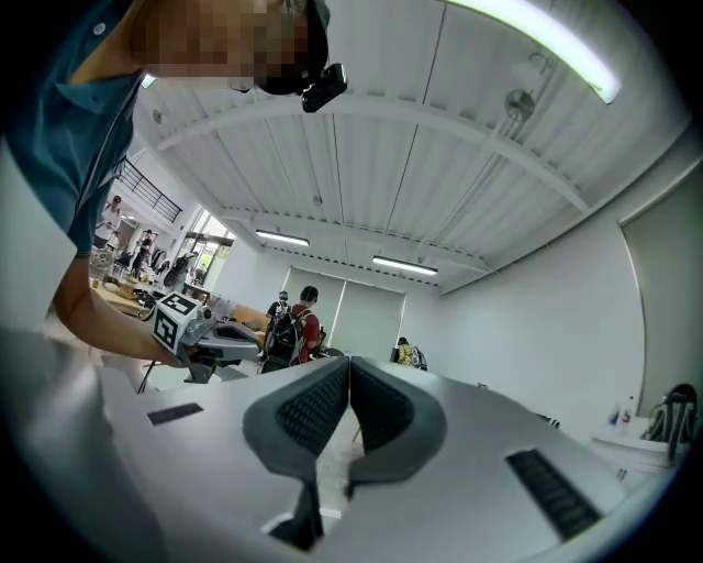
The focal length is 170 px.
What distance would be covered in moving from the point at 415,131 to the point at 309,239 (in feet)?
9.498

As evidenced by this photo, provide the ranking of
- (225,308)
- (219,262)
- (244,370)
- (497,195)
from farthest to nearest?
(219,262) → (225,308) → (244,370) → (497,195)

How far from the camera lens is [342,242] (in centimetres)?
331.0

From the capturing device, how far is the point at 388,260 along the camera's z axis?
2869 mm

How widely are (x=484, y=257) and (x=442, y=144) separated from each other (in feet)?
6.764

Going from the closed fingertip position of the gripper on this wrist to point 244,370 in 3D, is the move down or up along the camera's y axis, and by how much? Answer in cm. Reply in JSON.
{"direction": "down", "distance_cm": 152.6}

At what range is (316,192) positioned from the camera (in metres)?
2.082

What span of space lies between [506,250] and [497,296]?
2.657ft

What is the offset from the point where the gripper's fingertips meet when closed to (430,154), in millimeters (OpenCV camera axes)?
(685, -1173, 1097)

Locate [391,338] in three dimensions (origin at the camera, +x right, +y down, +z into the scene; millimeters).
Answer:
(983, 1532, 4181)

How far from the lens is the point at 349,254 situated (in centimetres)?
374.5

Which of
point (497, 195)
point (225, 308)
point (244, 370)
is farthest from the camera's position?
point (225, 308)

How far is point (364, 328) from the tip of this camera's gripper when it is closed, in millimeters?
4352

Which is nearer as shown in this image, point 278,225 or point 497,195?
point 497,195

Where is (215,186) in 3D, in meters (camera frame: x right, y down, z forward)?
(-2.486, -1.682, 2.241)

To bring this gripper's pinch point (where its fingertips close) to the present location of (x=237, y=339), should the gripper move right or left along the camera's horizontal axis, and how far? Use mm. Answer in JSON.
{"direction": "left", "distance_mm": 208}

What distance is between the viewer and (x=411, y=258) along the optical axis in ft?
10.310

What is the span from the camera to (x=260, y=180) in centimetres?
201.7

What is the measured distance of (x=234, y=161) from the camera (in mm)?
1687

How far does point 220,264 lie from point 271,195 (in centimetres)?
422.4

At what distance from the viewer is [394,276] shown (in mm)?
4468

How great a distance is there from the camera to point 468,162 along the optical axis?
112.1cm

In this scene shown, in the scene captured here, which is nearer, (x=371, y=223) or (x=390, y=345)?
(x=371, y=223)

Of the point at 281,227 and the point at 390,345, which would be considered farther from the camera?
the point at 390,345

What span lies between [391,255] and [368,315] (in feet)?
5.982

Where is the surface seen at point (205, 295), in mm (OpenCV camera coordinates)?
(-4222, 439, 3808)

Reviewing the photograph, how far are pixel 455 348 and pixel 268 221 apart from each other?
452.3 cm
